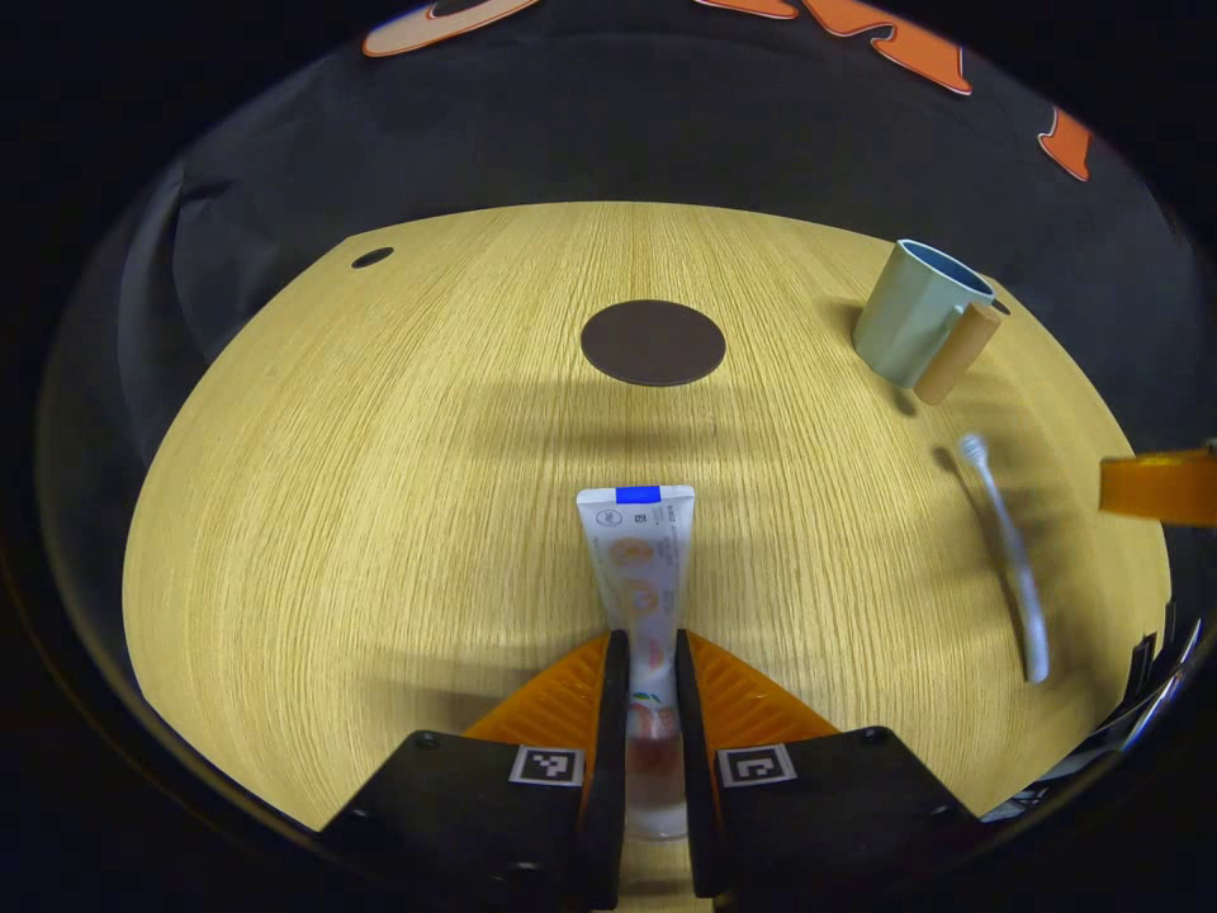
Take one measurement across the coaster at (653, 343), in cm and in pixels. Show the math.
Actual size ~ 9.7 cm
Edge pixels: (581, 343), (725, 343)
Size in pixels = 725 - 581 = 144 px
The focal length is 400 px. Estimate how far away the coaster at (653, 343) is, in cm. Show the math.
Distance = focal length * actual size / size in pixels = 400 * 9.7 / 144 = 26.9 cm
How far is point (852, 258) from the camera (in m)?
0.382
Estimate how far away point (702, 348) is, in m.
0.258
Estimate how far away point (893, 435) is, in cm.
22.8
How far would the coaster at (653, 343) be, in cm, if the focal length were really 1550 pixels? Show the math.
Distance = focal length * actual size / size in pixels = 1550 * 9.7 / 144 = 104.4 cm
